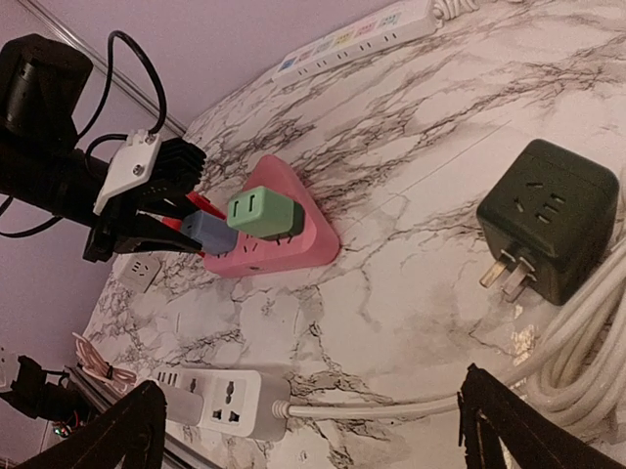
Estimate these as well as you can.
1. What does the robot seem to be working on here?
It seems to be plugging adapters into a power strip or taking them out.
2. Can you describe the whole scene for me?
Several power strips and cube-shaped adapters are spread out on a table, along with a coiled white cable. A black robot arm reaches in from the left towards a pink power strip. The dark fingers of another gripper show at the bottom edge of the view.
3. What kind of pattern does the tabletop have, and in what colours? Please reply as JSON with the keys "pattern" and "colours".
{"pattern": "marble veining", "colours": ["white", "grey"]}
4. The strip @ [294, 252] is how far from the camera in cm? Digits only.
26.1
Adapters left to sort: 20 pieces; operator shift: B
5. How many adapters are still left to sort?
20 pieces
